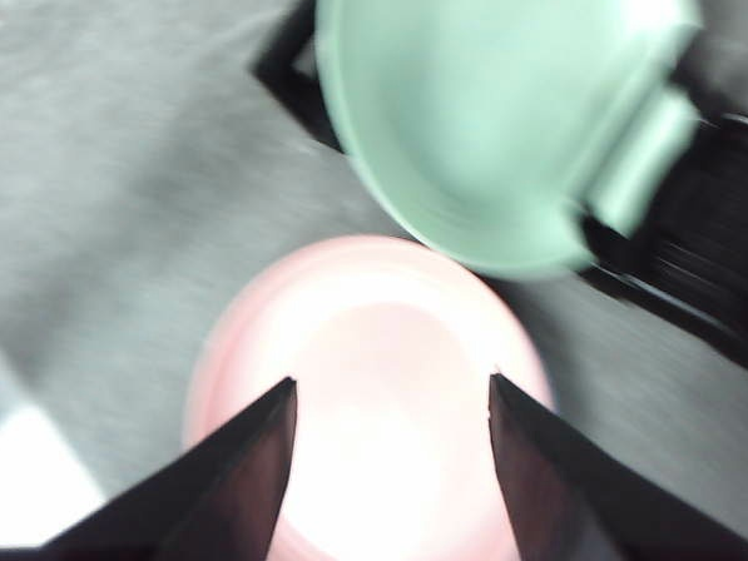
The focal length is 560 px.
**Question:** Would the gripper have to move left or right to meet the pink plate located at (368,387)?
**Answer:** left

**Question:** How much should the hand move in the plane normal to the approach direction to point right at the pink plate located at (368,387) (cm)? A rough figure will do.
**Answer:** 1 left, 12 down

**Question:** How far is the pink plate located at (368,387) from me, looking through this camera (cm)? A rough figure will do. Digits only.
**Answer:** 33

